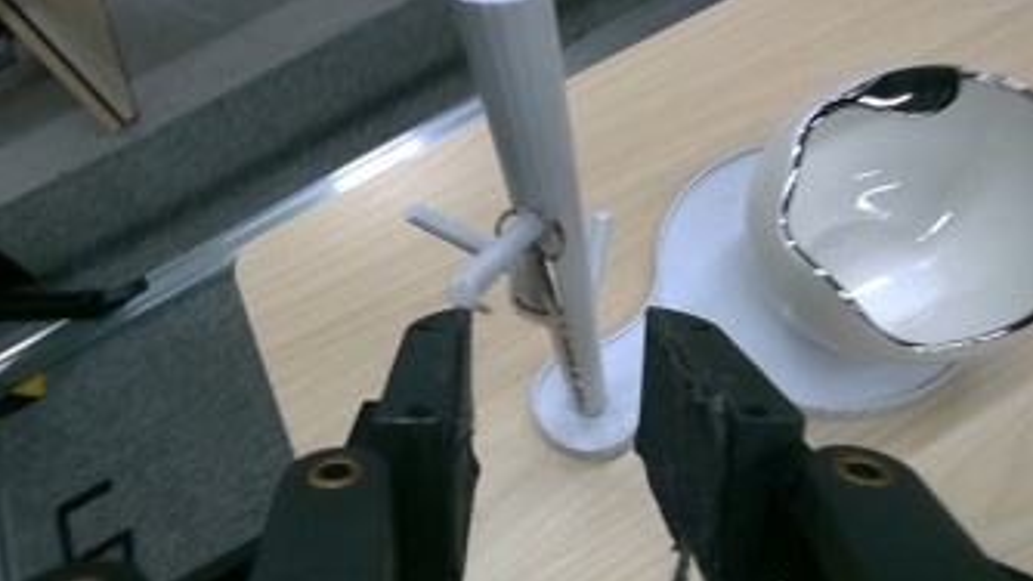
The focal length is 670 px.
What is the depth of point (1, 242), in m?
1.41
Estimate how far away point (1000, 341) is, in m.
0.27
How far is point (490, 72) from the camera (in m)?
0.15
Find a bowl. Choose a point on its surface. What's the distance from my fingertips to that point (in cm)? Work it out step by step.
Where the fingertips would meet: pixel (561, 360), depth ≈ 11.4 cm
Bowl: pixel (926, 202), depth ≈ 33.0 cm
Ahead = object depth - fingertip depth = 33.0 - 11.4 = 21.6 cm
Right of the fingertips ≈ 19.9 cm
Down from the fingertips ≈ -6.4 cm
Distance = √(ahead² + right² + down²) = √(21.6² + 19.9² + (-6.4)²) = 30.1 cm
